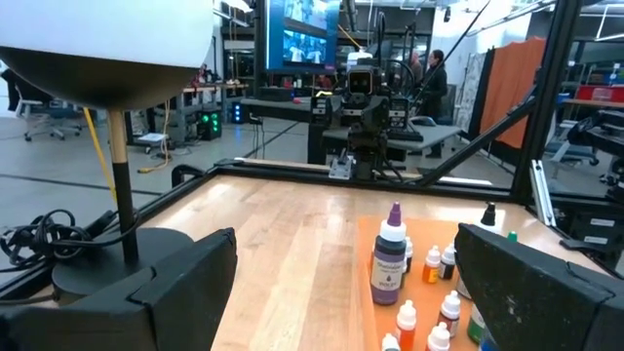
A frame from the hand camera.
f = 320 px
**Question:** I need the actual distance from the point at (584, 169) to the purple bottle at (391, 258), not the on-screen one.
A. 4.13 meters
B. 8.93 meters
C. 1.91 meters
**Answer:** A.

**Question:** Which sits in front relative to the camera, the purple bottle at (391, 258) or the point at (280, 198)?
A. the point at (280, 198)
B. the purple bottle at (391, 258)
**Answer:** B.

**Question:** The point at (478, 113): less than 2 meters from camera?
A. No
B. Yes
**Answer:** A.

